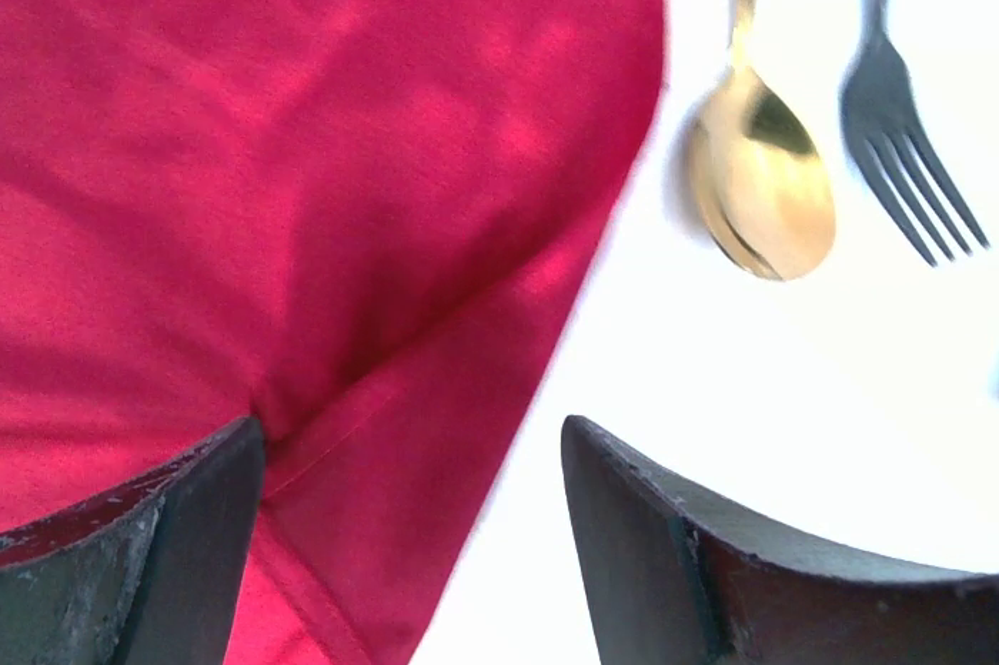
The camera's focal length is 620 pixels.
Distance-wise, which is closer to the fingertips: the cloth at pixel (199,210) or the dark fork?
the cloth
Moving forward 3 cm along where it's aimed, does the hand stay short of the spoon at pixel (758,171)? Reply YES or NO.
YES
lateral offset of the spoon at pixel (758,171) from the gripper fingers in cm?
8.6 cm to the right
